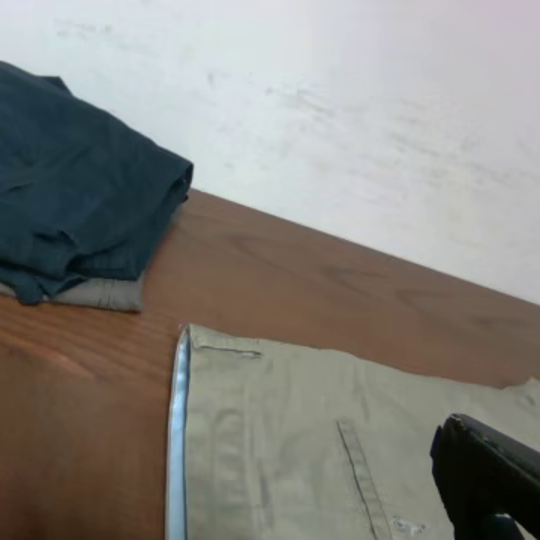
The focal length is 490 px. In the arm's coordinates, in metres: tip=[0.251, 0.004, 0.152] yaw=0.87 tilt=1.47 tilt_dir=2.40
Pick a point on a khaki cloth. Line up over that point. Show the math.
Khaki cloth: pixel (312, 420)
Where the gripper would land: below the picture
Error right in the picture ≈ 0.131 m
Error up in the picture ≈ 0.161 m
Picture right, in the arm's axes = (cos(yaw), sin(yaw)) = (cos(0.87), sin(0.87)) = (0.645, 0.764)
Picture up, in the arm's axes = (-sin(yaw), cos(yaw)) = (-0.764, 0.645)
Move = error right * picture right + error up * picture up = 0.131 * (0.645, 0.764) + 0.161 * (-0.764, 0.645) = (-0.039, 0.204) m
Target = tip + move = (0.251, 0.004) + (-0.039, 0.204) = (0.212, 0.208) m
Distance to move = sqrt((-0.039)^2 + 0.204^2) = 0.208 m
Lined up already (within 0.02 m)? 0.208 >= 0.02, so no
